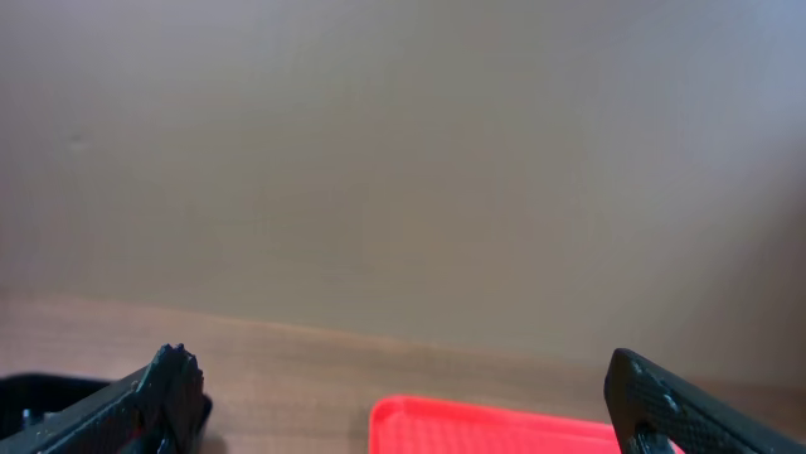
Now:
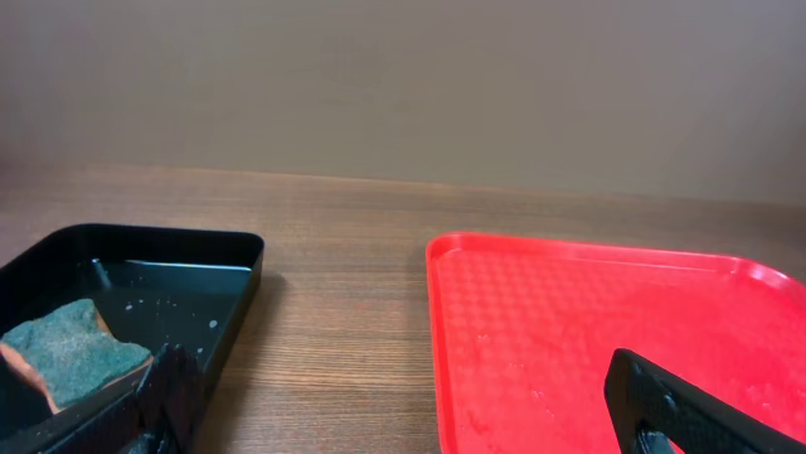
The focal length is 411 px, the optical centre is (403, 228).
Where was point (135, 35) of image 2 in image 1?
[124, 185]
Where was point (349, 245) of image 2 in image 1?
[295, 404]
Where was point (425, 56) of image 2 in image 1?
[383, 227]
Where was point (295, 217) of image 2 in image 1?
[244, 369]
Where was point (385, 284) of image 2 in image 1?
[327, 452]
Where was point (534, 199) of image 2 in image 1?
[475, 360]
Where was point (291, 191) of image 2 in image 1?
[244, 338]
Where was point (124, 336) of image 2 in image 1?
out of view
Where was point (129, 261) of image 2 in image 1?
hidden
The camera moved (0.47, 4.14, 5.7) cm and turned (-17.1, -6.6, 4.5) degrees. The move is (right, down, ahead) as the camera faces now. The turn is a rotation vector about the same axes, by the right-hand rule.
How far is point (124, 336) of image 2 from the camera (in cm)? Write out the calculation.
Match in image 1: out of view, so can't triangulate
Depth by eye ≈ 31.2 cm
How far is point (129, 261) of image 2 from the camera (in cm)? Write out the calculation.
Match in image 1: hidden, so can't triangulate
Depth by eye ≈ 38.7 cm
